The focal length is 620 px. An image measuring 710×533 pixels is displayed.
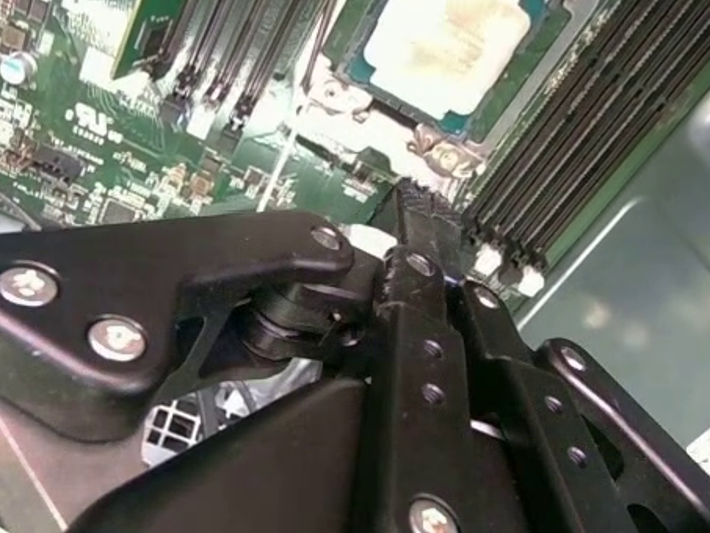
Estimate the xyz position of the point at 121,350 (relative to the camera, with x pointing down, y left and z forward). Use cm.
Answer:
(0.9, 2.6, 6.9)

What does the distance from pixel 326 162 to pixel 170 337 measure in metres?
0.163

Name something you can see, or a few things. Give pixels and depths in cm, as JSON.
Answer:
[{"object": "cpu", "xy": [444, 27], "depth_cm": 19.5}]

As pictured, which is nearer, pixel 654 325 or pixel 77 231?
pixel 77 231

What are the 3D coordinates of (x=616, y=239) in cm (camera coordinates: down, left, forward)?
(-1.0, -9.7, 22.9)

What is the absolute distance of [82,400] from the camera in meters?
0.065

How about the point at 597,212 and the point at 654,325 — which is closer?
the point at 654,325

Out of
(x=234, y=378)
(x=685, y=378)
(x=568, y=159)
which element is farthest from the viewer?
(x=568, y=159)

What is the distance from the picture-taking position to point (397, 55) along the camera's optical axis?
20.0 centimetres

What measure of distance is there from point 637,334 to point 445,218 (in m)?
0.087

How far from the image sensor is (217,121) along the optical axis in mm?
213

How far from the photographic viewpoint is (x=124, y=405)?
2.64 inches

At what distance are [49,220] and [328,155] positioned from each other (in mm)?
115

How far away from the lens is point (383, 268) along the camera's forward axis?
0.395ft

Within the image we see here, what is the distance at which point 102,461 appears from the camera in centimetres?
6.8

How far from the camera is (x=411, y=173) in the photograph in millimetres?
225

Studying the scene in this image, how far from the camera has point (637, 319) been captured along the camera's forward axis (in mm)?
201
